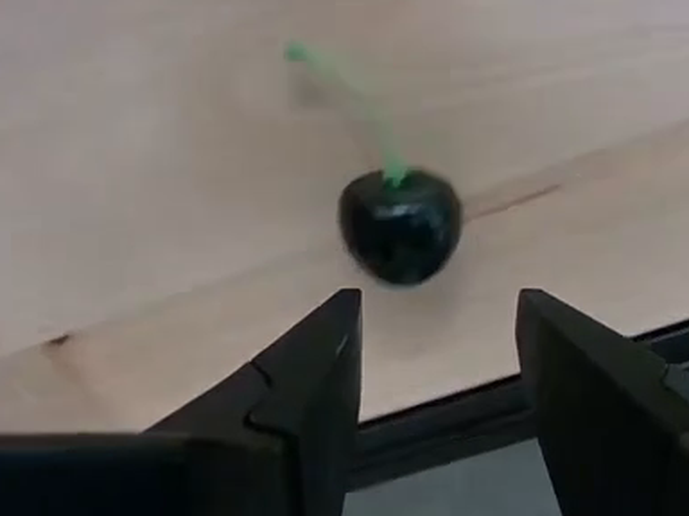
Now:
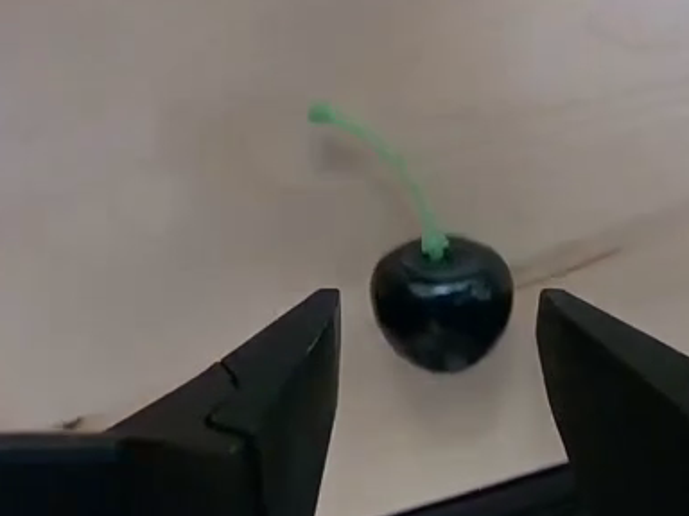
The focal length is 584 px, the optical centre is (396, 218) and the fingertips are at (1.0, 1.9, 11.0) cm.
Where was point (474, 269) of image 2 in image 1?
[428, 196]
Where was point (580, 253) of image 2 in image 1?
[524, 188]
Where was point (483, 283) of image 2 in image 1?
[436, 208]
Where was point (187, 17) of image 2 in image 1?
out of view
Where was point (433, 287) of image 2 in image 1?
[391, 210]
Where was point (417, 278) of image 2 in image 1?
[377, 203]
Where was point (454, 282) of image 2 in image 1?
[409, 205]
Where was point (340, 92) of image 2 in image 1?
[312, 33]
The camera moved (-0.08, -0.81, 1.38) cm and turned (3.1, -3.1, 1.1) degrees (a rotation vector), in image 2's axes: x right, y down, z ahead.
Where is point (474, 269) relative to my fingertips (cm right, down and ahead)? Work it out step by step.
Same point in image 1: (428, 196)
Lens distortion: small
With the camera's turn undone = (428, 196) rotated by (-3.1, 3.1, -1.1) degrees = (460, 227)
Parallax in y = 227 - 269 = -42 px
Pixels from centre = 227 - 218 = 9 px
Depth = (focal length × move down - pixels from centre × move ahead) / parallax = (584 × (-0.81) - 9 × 1.38) / (-42) = (-473.04 - 12.42) / (-42) = -485.46 / (-42) = 11.6 cm
Right of the camera = (x - centre x) × depth / focal length = (474 - 396) × 11.6 / 584 = 1.5 cm
Down from the camera = (y - centre y) × depth / focal length = (269 - 218) × 11.6 / 584 = 1.0 cm
From the fingertips = (right, down, depth) - fingertips = (1.5, 1.0, 11.6) - (1.0, 1.9, 11.0) = (0.5, -0.9, 0.6) cm
Between the fingers? maybe
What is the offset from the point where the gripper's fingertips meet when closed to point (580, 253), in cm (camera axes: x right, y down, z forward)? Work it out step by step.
Same point in image 1: (524, 188)
Lens distortion: small
With the camera's turn undone = (524, 188) rotated by (-3.1, 3.1, -1.1) degrees = (557, 217)
Parallax in y = 217 - 253 = -36 px
Pixels from centre = 217 - 218 = -1 px
Depth = (focal length × move down - pixels from centre × move ahead) / parallax = (584 × (-0.81) - (-1) × 1.38) / (-36) = (-473.04 - (-1.38)) / (-36) = -471.66 / (-36) = 13.1 cm
Right of the camera = (x - centre x) × depth / focal length = (580 - 396) × 13.1 / 584 = 4.1 cm
Down from the camera = (y - centre y) × depth / focal length = (253 - 218) × 13.1 / 584 = 0.8 cm
From the fingertips = (right, down, depth) - fingertips = (4.1, 0.8, 13.1) - (1.0, 1.9, 11.0) = (3.1, -1.1, 2.1) cm
Between the fingers? no
